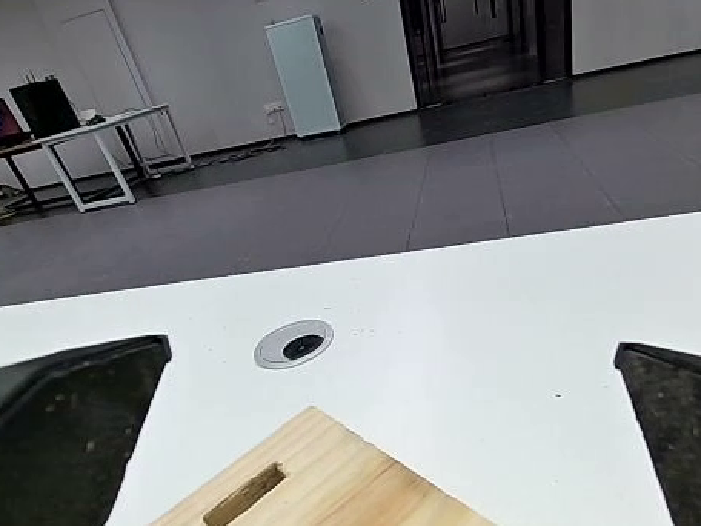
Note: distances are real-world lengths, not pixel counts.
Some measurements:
Prompt: What's the length of the vector from pixel (26, 366) to pixel (598, 486)?
Response: approximately 0.193 metres

Prompt: What's the depth to pixel (598, 486)?
Response: approximately 0.171 metres

Prompt: What's the range from the camera to pixel (320, 328)?
Response: approximately 0.347 metres

Prompt: closer one? pixel (26, 366) / pixel (566, 308)
Response: pixel (26, 366)

Prompt: Pixel (432, 253) closer than pixel (229, 403)? (yes/no)
Response: no

Prompt: Between pixel (229, 403) and pixel (320, 328), what's the distance?
Response: approximately 0.086 metres

Prompt: Measure how far pixel (566, 308) and pixel (432, 253) are from each other.
Response: approximately 0.153 metres

Prompt: Checking: how far is pixel (448, 348) from my camera right now?
Response: approximately 0.285 metres

